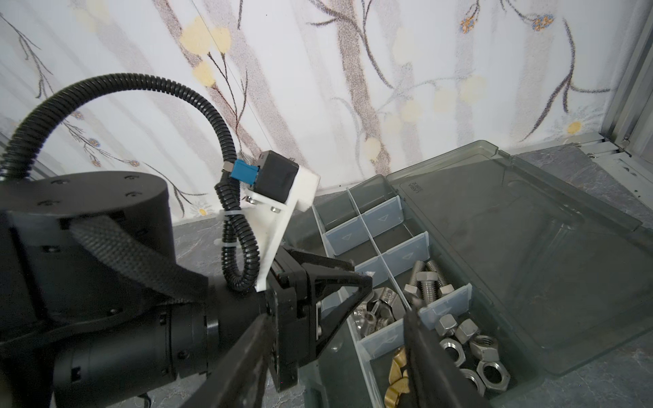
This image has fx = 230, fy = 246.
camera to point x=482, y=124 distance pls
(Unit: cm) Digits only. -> 42.0
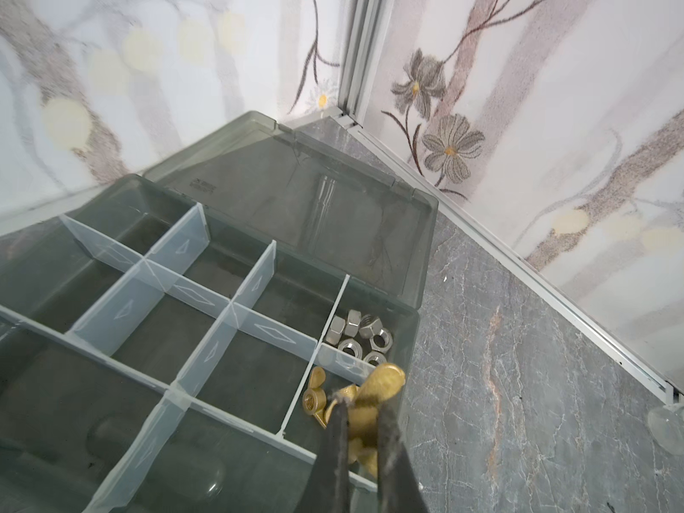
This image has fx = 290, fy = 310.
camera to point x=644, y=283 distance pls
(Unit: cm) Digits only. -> 36.0
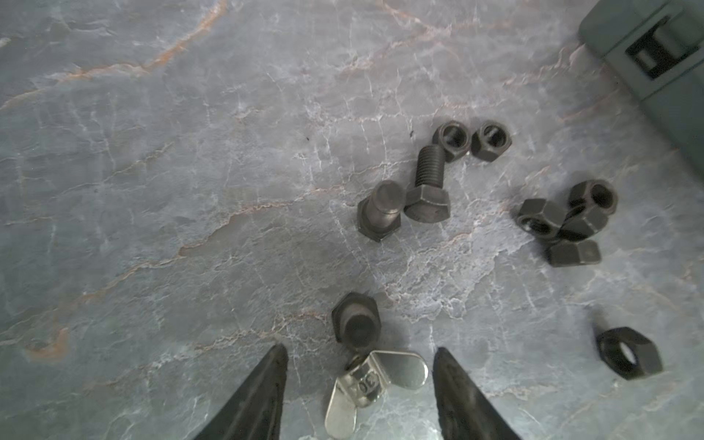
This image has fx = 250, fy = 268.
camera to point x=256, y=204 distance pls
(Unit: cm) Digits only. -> 14.4
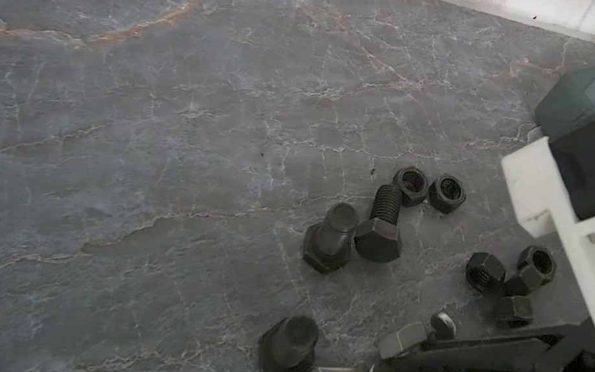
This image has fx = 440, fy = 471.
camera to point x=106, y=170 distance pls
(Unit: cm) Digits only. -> 24.8
